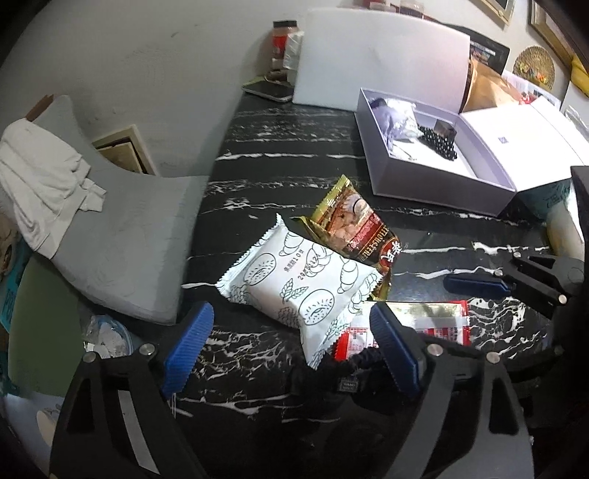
distance from camera to the spot at pixel [248, 412]: 5.3 in
camera range to the spot at pixel [384, 249]: 6.7 in
relative depth the spot at pixel [374, 218] wrt the spot at pixel [325, 296]: 1.2 in
